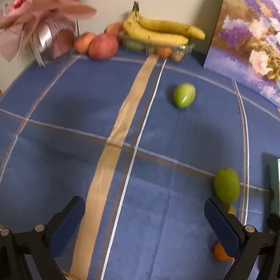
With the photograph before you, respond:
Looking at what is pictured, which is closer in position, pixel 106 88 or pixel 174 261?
pixel 174 261

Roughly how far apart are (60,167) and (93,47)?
27.3cm

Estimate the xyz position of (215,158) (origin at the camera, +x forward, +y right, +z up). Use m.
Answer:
(0.201, 0.118, -0.027)

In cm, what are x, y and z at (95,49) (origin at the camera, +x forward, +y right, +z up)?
(27.9, -10.4, 21.4)

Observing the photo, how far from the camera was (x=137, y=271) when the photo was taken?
123mm

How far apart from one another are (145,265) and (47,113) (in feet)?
0.96

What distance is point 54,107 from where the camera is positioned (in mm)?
235

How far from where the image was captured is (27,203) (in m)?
0.15

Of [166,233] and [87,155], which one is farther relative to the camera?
[87,155]

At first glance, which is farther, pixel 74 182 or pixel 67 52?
pixel 67 52

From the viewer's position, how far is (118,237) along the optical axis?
5.73 inches

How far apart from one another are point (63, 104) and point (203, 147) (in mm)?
257

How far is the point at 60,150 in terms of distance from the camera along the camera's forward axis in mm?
195

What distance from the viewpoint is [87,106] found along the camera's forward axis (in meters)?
0.23

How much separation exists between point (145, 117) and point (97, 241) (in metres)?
0.19

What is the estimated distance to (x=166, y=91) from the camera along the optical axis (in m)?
0.26

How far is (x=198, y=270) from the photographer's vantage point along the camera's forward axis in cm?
12.1

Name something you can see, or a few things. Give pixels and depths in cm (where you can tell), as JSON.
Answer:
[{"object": "pink bouquet", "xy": [38, 20]}, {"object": "orange", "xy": [220, 251]}, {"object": "flower painting", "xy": [277, 48]}, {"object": "green fruit", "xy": [227, 185], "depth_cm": 15.3}]
